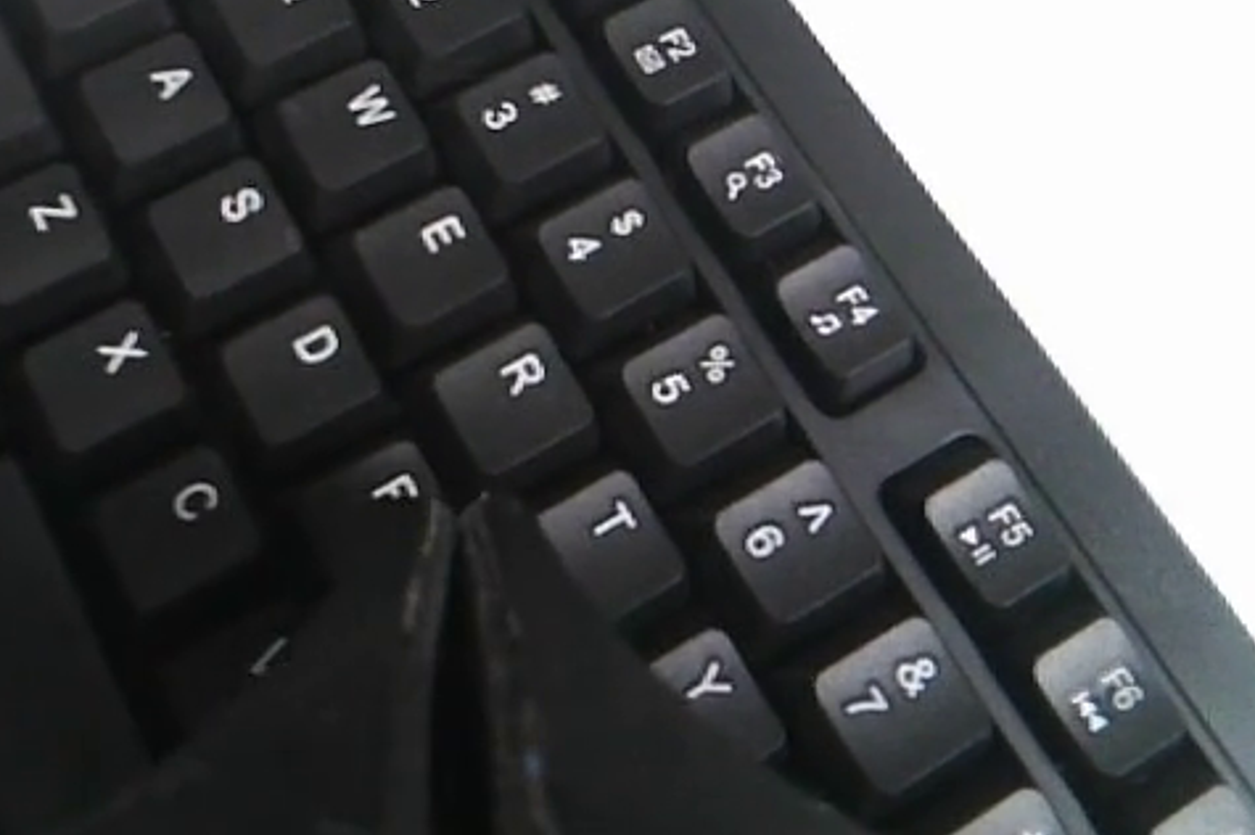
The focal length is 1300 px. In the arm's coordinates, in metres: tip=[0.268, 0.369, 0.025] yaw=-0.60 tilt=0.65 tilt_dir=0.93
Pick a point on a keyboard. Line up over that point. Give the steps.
Keyboard: at (43, 294)
Spot straight below the gripper: (443, 667)
Gap right in the picture ≈ -0.045 m
Gap up in the picture ≈ 0.039 m
Picture right, in the arm's axes = (cos(yaw), sin(yaw)) = (cos(-0.60), sin(-0.60)) = (0.825, -0.565)
Picture up, in the arm's axes = (-sin(yaw), cos(yaw)) = (0.565, 0.825)
Move = gap right × picture right + gap up × picture up = -0.045 × (0.825, -0.565) + 0.039 × (0.565, 0.825) = (-0.015, 0.058) m
Goal = tip + move = (0.268, 0.369) + (-0.015, 0.058) = (0.253, 0.427) m
Distance to move = √((-0.015)² + 0.058²) = 0.060 m
Lined up to begin with (within 0.02 m)? 0.060 ≥ 0.02, so no
